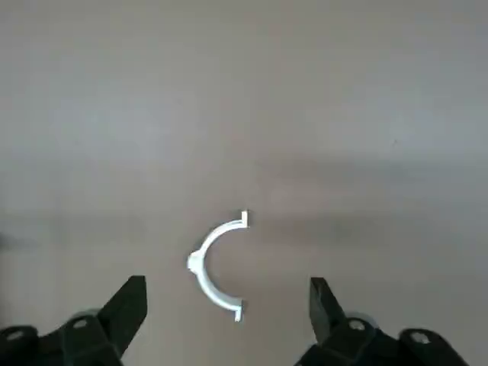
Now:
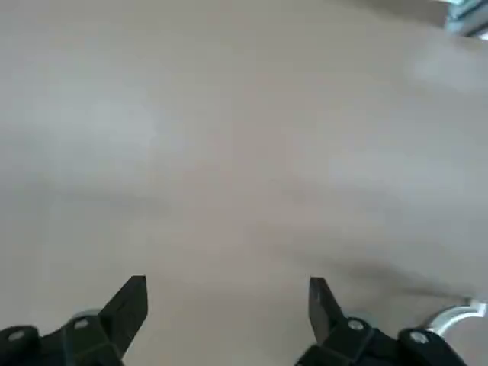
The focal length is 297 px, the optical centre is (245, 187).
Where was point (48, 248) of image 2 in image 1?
[132, 258]
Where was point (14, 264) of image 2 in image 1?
[96, 282]
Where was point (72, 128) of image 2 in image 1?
[138, 111]
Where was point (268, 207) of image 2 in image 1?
[383, 170]
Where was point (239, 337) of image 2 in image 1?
hidden
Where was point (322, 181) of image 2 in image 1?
[443, 129]
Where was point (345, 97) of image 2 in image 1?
[463, 21]
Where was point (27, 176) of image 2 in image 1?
[94, 177]
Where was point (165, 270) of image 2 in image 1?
[272, 262]
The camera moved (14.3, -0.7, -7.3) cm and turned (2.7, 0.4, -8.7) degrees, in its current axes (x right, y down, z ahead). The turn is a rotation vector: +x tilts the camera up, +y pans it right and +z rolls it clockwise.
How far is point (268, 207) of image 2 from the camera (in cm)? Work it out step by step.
In image 1: (383, 170)
Lens distortion: small
Without the rotation = (383, 170) rotated by (-2.7, -0.4, 8.7) degrees = (380, 205)
Disparity in x = 380 - 268 = 112 px
Pixels from centre = 380 - 245 = 135 px
Depth = (focal length * move right - pixels from centre * move ahead) / disparity = (297 * 14.3 - 135 * (-7.3)) / 112 = (4247.1 - (-985.5)) / 112 = 5232.6 / 112 = 46.7 cm
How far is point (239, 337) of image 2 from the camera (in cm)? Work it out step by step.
In image 1: hidden, so can't triangulate
Depth ~ 47.2 cm
